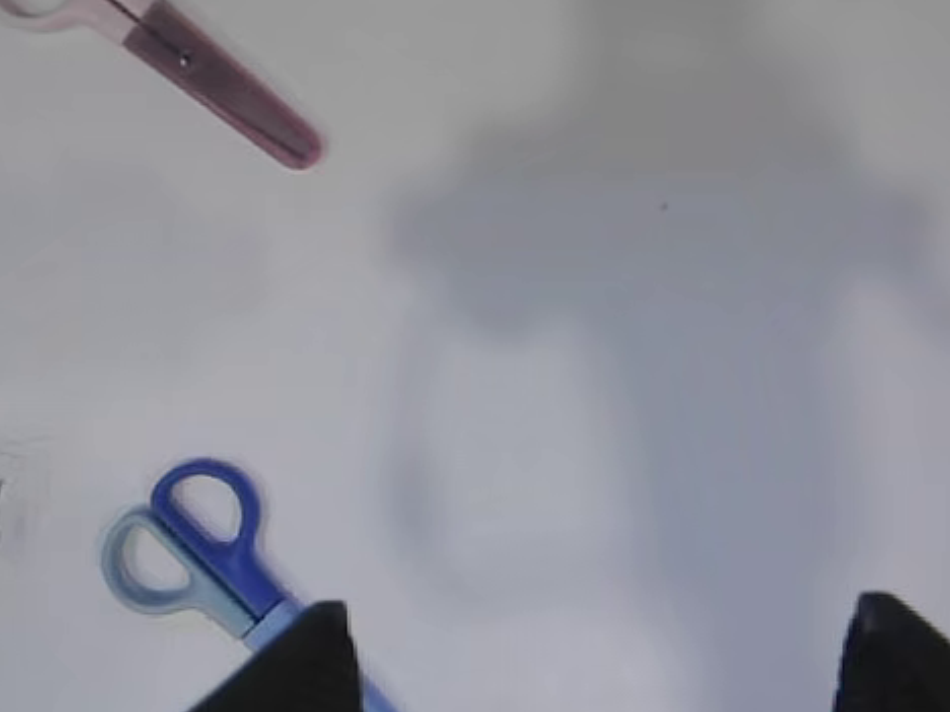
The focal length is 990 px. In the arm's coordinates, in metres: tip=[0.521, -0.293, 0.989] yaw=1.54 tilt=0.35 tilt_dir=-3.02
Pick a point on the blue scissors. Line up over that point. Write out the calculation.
Blue scissors: at (228, 587)
Going straight down, the gripper lands at: (617, 449)
Error right in the picture ≈ -0.122 m
Error up in the picture ≈ -0.044 m
Picture right, in the arm's axes = (cos(yaw), sin(yaw)) = (cos(1.54), sin(1.54)) = (0.031, 1.000)
Picture up, in the arm's axes = (-sin(yaw), cos(yaw)) = (-1.000, 0.031)
Move = error right × picture right + error up × picture up = -0.122 × (0.031, 1.000) + (-0.044) × (-1.000, 0.031) = (0.040, -0.123) m
Target = tip + move = (0.521, -0.293) + (0.040, -0.123) = (0.561, -0.416) m
Length of the move = √(0.040² + (-0.123)²) = 0.129 m
Lined up before the move (within 0.02 m)? 0.129 ≥ 0.02, so no
